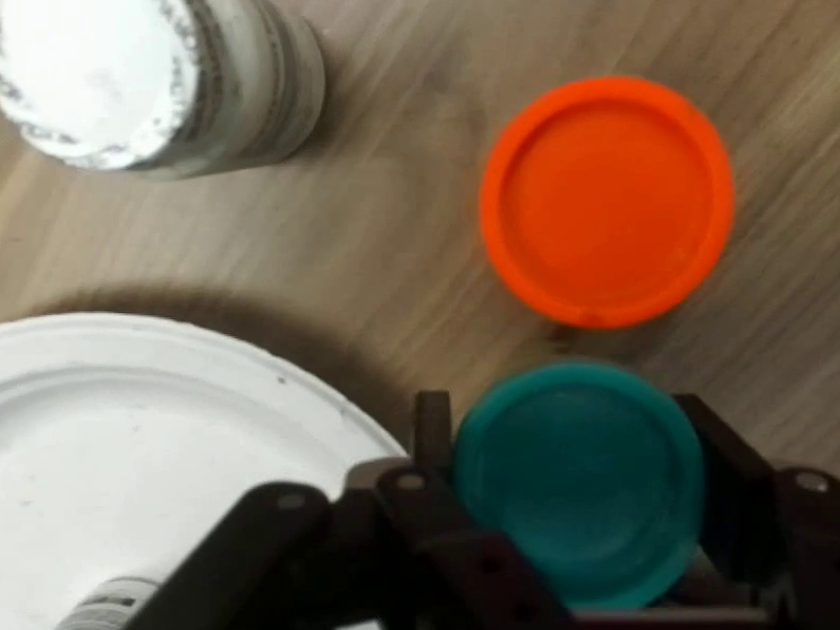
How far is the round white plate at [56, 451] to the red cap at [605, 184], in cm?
~18.9 cm

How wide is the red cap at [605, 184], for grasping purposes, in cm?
~5.0 cm

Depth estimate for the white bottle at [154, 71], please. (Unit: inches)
~5.2 in

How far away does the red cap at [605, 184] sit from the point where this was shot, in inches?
~6.3 in

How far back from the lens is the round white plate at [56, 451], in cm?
~24.7 cm

